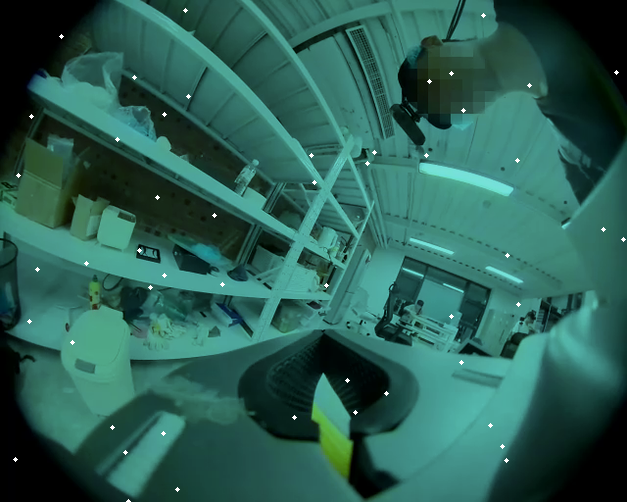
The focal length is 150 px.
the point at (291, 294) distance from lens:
1.117 m
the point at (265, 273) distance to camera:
1.042 m
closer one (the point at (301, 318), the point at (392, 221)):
the point at (301, 318)
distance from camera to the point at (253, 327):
1.084 m
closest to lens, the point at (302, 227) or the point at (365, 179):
the point at (302, 227)
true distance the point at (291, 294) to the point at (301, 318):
0.432 m
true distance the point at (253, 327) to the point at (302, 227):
0.896 m
